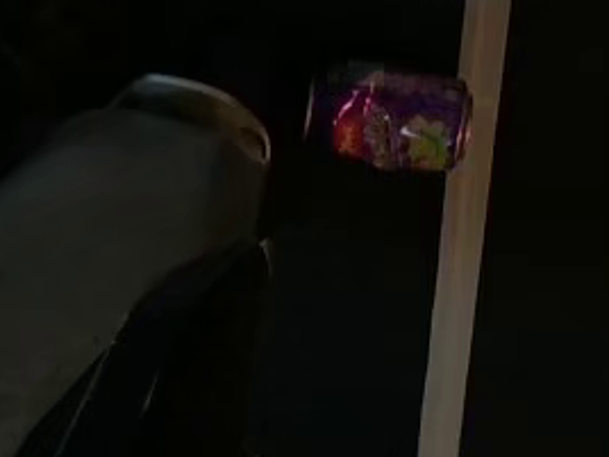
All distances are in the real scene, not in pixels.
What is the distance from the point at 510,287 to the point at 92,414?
53.1cm

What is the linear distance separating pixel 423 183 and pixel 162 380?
0.49 meters

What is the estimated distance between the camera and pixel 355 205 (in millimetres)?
577

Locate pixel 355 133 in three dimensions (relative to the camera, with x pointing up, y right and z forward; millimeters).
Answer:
(53, 29, 513)

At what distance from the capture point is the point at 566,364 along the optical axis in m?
0.61

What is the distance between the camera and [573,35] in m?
0.53

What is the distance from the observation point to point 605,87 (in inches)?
21.26

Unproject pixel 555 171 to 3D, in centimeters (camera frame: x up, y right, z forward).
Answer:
(3.5, 15.6, 56.1)

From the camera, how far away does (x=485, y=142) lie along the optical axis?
55.5cm

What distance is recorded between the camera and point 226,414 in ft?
0.33

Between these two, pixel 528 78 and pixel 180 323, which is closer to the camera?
pixel 180 323

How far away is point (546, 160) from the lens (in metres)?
0.56

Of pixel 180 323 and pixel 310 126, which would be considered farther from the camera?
pixel 310 126

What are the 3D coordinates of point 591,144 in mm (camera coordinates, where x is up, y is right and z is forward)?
(51, 178, 553)

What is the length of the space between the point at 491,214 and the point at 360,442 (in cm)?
17.8

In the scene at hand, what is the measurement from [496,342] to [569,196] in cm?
10.9

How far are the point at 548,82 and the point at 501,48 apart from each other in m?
0.04

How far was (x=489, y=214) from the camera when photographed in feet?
1.88

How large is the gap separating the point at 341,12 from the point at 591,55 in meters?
0.15

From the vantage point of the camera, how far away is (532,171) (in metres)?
0.56
